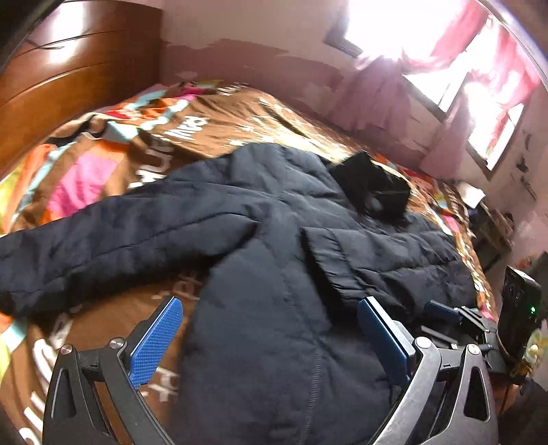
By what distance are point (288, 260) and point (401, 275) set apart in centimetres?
17.0

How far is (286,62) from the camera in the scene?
813 millimetres

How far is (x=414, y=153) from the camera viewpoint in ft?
3.430

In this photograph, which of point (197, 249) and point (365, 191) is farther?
point (365, 191)

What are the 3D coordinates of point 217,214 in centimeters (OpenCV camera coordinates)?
(-5.4, -2.4, 21.0)

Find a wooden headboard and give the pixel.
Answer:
[69,68]

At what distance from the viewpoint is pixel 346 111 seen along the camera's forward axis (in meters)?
0.894

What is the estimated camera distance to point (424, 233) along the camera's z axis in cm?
37.1

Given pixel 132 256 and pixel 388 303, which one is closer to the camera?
pixel 132 256

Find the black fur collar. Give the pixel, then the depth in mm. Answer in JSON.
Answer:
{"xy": [373, 188], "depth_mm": 447}

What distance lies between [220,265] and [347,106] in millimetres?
1079

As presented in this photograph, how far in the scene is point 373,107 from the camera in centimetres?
84.5

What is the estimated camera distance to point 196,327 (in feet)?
0.473

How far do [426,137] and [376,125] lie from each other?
1.435 ft

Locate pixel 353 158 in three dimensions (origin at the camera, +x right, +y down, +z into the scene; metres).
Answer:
(0.169, -0.161, 0.382)

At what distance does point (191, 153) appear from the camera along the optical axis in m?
0.346

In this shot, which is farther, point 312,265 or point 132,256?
point 312,265

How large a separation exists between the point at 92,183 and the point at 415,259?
57.1 centimetres

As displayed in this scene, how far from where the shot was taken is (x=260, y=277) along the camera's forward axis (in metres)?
0.191
